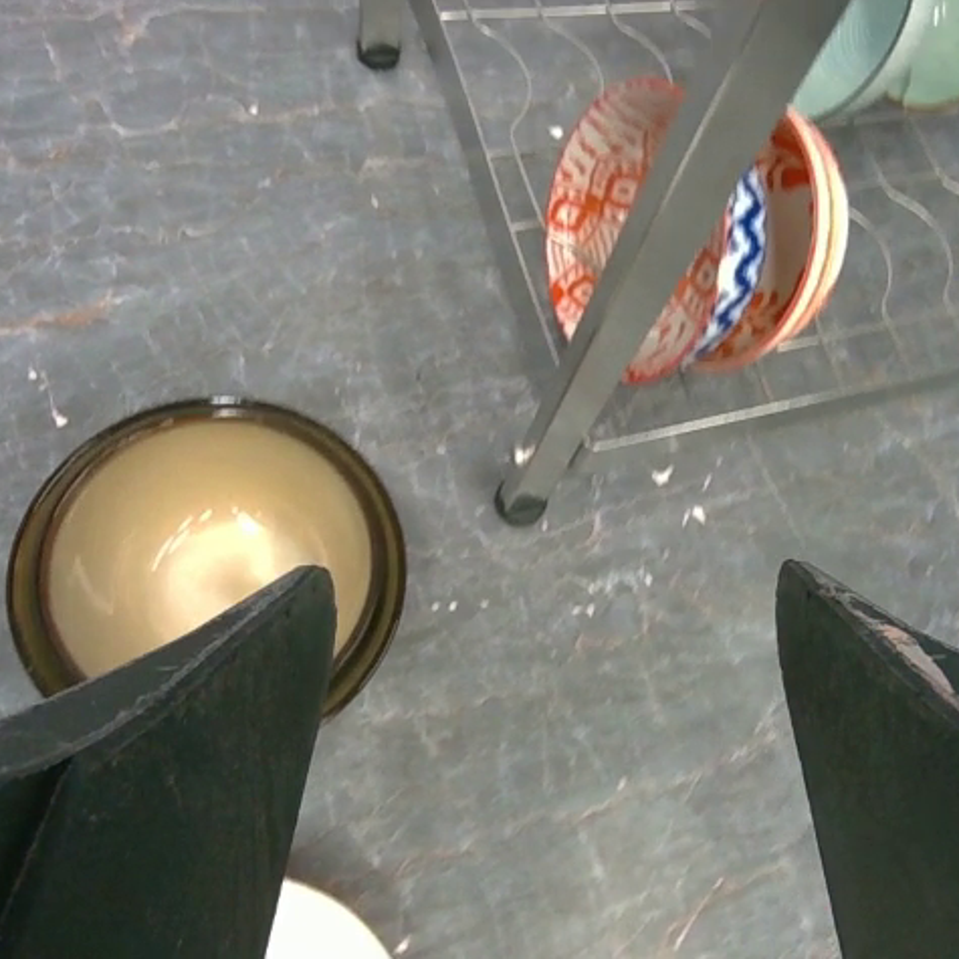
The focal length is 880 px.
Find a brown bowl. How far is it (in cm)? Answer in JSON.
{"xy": [219, 493], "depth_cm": 32.2}
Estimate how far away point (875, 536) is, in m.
0.434
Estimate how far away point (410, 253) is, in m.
0.432
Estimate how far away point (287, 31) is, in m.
0.462
